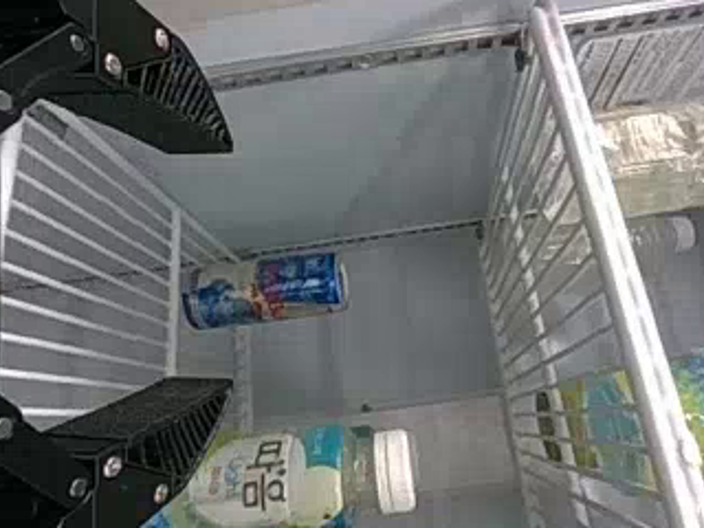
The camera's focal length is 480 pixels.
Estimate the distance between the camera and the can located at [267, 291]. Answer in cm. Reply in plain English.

Depth: 39.9 cm.

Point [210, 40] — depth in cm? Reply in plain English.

The depth is 26.8 cm.

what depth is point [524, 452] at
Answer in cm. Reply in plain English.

Point [524, 452] sits about 43.6 cm away.

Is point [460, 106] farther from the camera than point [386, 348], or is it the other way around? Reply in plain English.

It would be point [386, 348].

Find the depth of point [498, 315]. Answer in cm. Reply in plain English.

I'd say 48.3 cm.

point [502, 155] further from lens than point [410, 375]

No

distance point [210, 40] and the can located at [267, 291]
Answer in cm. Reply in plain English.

Best guess: 19.6 cm.

